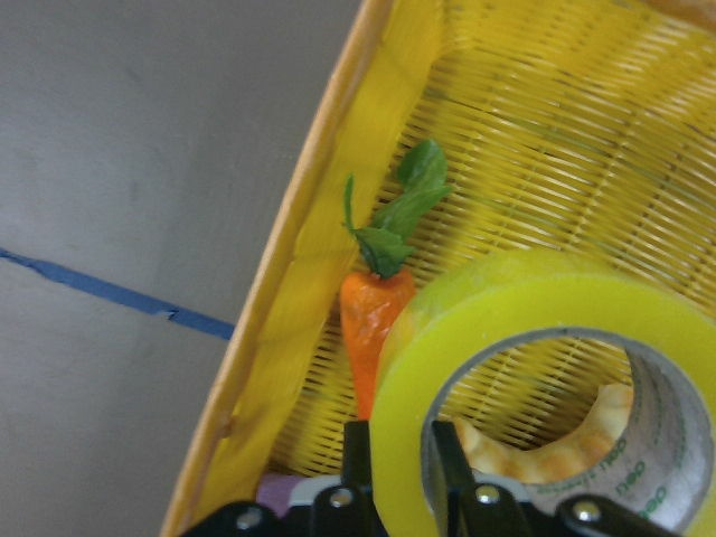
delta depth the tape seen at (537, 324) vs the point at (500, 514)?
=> About 2.6 cm
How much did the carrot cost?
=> The photo can't show what the carrot cost.
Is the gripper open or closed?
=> The gripper looks partly open, with its fingers apart and the side of the tape roll between them.
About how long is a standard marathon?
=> About 42 kilometres (26 miles)
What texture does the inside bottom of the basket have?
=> A woven texture
